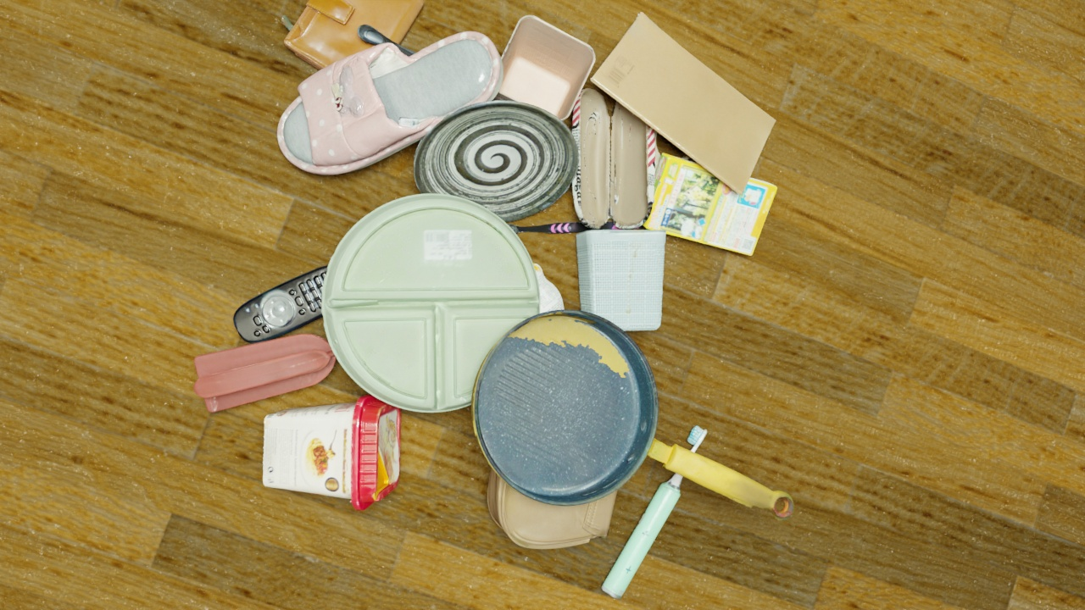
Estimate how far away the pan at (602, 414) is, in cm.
80.1
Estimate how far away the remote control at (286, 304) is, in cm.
86.6
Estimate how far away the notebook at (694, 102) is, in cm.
89.6
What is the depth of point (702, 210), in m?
0.89
